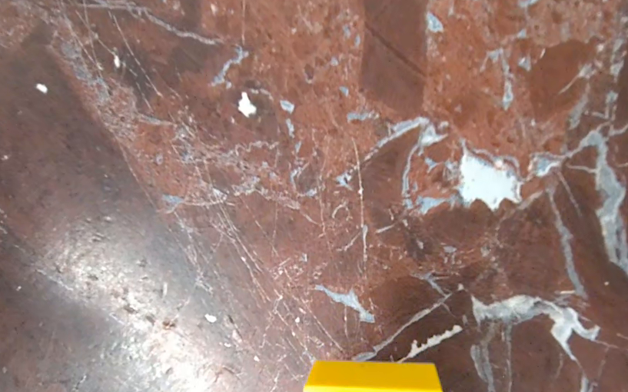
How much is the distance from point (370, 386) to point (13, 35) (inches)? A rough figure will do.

~6 inches

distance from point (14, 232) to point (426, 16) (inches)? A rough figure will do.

~6 inches

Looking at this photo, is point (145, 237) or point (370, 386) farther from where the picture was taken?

Point (145, 237)

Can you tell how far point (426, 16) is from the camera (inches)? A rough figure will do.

~6 inches

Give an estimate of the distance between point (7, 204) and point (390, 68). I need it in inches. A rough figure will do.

~5 inches

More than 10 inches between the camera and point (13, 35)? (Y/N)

N

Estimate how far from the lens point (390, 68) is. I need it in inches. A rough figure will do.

~7 inches

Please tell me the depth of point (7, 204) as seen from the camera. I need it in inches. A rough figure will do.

~7 inches

